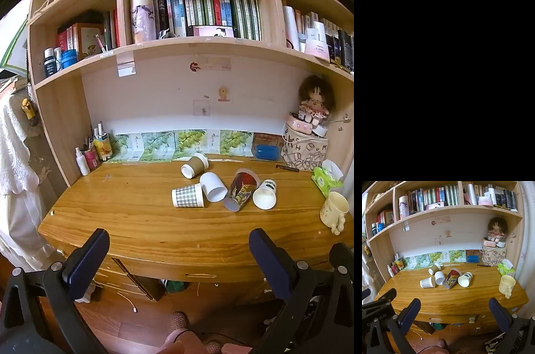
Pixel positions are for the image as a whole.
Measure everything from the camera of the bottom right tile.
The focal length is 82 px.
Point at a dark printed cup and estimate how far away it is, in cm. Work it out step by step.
Pixel: (452, 279)
Endpoints: (445, 287), (458, 269)
Size in pixels = √((458 - 445)² + (287 - 269)²) = 22 px
Actual size ≈ 13.3 cm
Distance from the camera = focal length × actual size / size in pixels = 82 × 13.3 / 22 = 49.6 cm
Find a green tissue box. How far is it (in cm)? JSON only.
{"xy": [505, 269], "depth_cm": 49.5}
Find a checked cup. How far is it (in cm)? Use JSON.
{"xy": [428, 282], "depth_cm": 47.7}
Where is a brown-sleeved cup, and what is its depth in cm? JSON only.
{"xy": [434, 268], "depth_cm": 61.7}
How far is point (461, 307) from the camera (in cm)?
38.4
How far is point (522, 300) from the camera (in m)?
0.343
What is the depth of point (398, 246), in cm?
69.9
